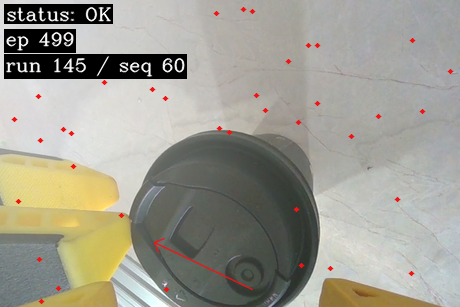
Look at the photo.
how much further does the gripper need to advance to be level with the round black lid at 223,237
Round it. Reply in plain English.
Looks like 3 cm.

